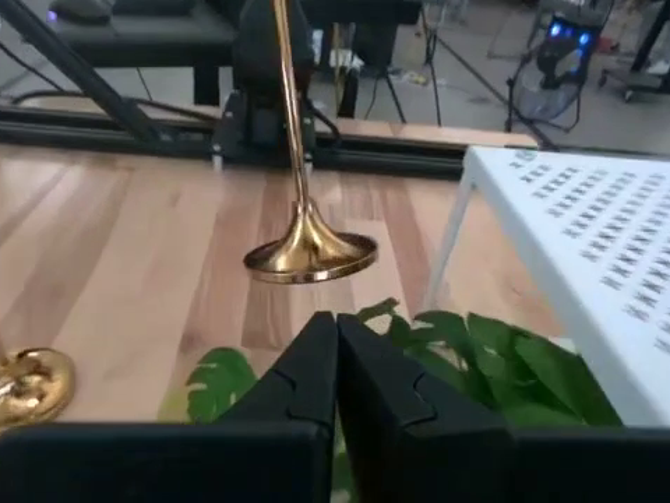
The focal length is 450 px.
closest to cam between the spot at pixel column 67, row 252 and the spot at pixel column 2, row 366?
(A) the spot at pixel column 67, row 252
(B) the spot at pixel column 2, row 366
B

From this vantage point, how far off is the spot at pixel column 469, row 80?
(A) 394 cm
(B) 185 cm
A

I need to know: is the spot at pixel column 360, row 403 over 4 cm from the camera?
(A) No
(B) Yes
B

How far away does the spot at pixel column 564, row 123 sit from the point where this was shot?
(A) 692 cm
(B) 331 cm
B

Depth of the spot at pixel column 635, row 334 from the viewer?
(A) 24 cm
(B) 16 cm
B

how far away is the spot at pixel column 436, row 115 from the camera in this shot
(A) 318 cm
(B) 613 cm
A

